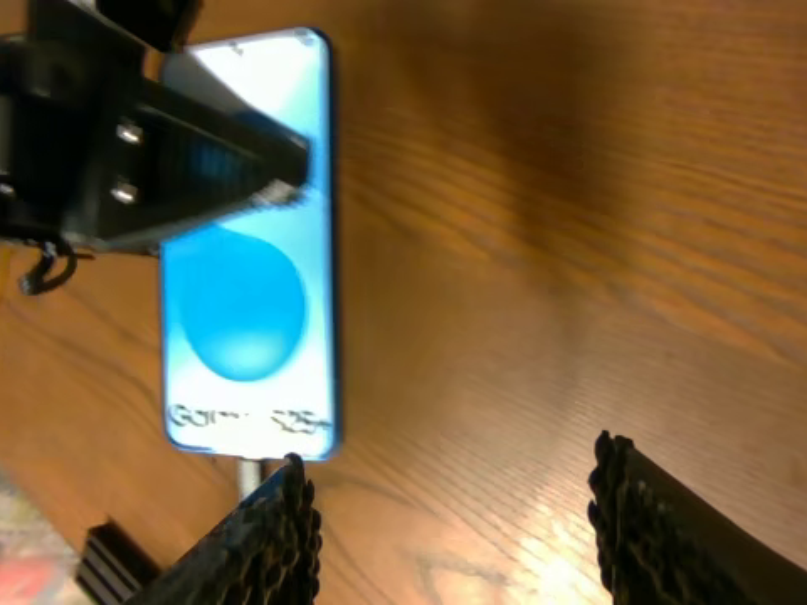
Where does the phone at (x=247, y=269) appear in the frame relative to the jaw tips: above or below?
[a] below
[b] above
[b]
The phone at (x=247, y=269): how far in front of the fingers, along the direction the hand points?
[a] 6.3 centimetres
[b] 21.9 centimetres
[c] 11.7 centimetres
[c]
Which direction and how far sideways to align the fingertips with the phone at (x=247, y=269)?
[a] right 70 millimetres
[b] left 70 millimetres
[b]
